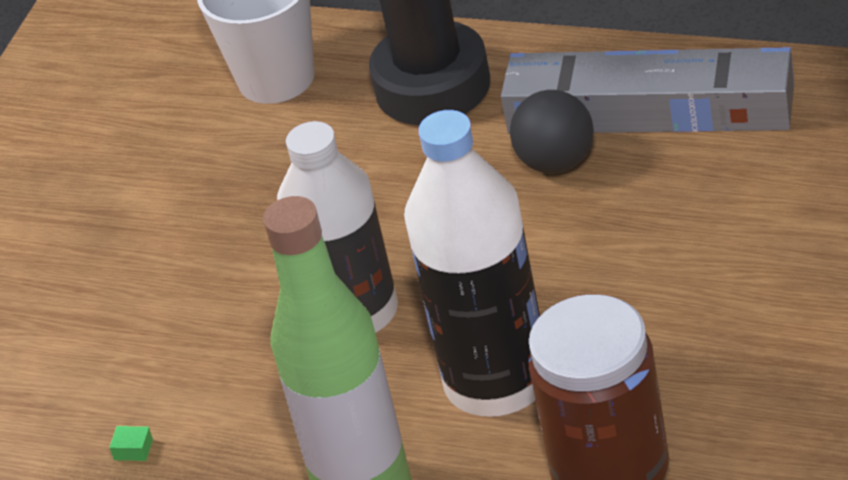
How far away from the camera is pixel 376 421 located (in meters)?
1.572

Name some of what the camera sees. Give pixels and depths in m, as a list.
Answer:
- bottle (472, 271): 1.586 m

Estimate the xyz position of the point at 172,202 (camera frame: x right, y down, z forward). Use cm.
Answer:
(-17.5, -2.6, 186.9)

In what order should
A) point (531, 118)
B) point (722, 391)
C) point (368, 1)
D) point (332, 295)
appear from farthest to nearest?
point (368, 1) → point (531, 118) → point (722, 391) → point (332, 295)

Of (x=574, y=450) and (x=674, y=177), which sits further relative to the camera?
(x=674, y=177)

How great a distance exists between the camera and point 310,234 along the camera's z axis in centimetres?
148.4

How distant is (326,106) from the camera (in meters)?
1.918

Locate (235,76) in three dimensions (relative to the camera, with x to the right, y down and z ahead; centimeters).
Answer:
(-13.5, -11.7, 192.6)

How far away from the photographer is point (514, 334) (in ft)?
5.349

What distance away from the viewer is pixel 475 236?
1.572 metres

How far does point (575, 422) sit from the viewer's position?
154.6 centimetres

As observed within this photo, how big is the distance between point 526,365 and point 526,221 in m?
0.169

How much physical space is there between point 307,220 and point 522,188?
0.364 m

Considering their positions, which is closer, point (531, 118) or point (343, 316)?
point (343, 316)

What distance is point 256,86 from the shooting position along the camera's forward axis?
75.54 inches

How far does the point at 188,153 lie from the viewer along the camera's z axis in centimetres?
190.5

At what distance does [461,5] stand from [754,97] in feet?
5.222

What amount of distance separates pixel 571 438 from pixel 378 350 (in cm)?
12.3
